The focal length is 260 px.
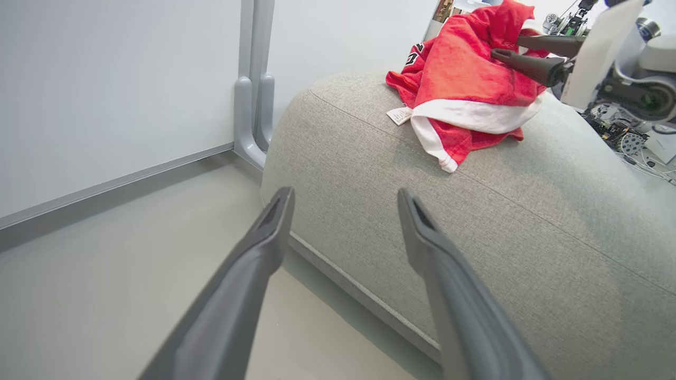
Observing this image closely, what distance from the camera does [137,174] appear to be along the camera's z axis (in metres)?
0.467

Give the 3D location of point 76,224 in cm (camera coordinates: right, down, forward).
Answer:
(-46.4, 7.8, 43.0)

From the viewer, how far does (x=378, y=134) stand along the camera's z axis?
0.985ft

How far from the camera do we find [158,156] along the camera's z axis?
19.09 inches

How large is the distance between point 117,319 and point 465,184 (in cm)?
48.9

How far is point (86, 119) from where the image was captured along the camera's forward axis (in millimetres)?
360

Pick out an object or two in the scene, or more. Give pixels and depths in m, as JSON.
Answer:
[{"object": "clothing", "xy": [465, 79], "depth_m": 0.263}, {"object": "seat", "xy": [475, 222], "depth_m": 0.258}]

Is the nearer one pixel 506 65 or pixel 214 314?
pixel 214 314

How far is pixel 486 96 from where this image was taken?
0.256 meters

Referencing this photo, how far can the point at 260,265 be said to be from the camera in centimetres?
7.2

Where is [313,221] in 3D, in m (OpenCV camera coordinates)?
(-0.036, 0.059, 0.365)

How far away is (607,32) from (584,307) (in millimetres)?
244

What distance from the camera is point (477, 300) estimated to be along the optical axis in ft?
0.198

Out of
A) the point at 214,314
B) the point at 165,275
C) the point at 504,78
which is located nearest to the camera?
the point at 214,314

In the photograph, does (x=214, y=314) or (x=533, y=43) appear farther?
(x=533, y=43)

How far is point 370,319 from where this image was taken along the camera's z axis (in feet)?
1.474

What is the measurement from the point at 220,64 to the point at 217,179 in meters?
0.261

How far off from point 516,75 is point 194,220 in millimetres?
571
